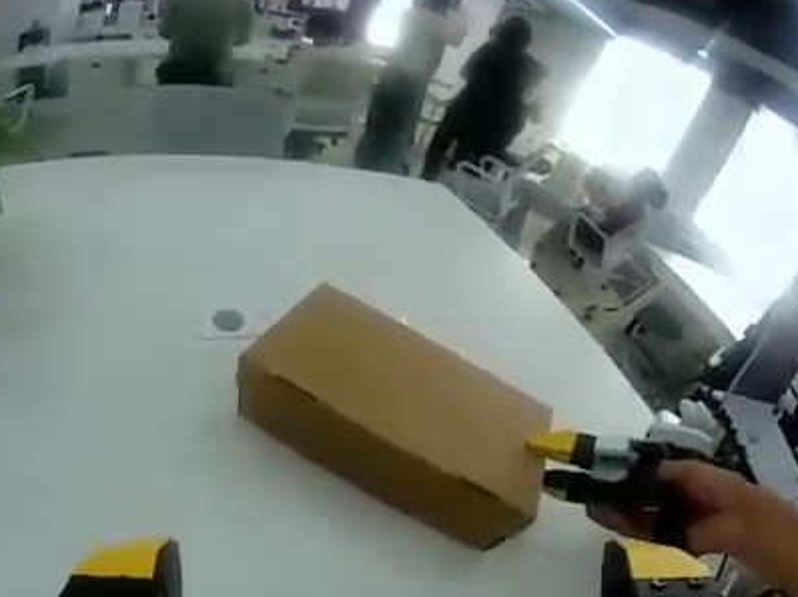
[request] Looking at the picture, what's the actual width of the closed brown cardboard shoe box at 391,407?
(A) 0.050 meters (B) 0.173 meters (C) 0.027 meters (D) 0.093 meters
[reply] (B) 0.173 meters
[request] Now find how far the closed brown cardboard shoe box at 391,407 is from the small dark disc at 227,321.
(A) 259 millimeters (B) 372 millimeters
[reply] (A) 259 millimeters
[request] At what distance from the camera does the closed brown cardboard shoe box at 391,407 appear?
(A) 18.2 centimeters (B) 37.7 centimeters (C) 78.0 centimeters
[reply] (B) 37.7 centimeters
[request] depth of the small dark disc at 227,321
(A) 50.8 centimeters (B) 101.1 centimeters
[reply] (A) 50.8 centimeters
